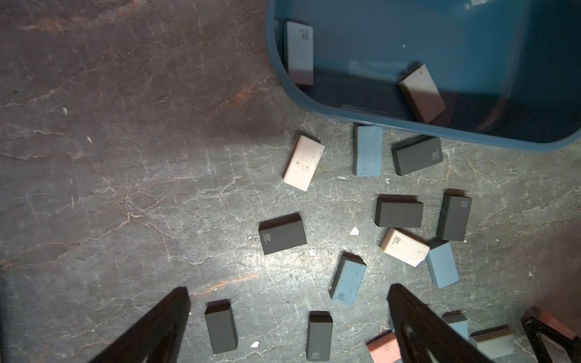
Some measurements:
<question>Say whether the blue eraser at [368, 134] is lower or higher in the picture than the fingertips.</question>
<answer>Higher</answer>
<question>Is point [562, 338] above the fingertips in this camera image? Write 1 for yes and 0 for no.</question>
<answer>0</answer>
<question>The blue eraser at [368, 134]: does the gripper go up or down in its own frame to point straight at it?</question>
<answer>Up</answer>
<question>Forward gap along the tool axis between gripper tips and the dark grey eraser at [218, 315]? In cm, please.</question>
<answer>6.3 cm</answer>
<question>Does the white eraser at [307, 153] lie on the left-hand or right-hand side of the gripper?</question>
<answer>Right</answer>
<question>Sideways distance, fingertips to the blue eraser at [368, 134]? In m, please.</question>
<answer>0.074 m right</answer>
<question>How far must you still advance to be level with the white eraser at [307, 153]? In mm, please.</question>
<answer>118 mm</answer>
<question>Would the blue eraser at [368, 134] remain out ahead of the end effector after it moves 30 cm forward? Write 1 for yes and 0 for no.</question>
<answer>0</answer>
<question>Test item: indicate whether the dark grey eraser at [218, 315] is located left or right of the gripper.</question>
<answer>Left</answer>
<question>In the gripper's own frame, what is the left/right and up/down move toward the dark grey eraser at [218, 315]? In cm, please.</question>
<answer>7.0 cm left, 11.9 cm down</answer>
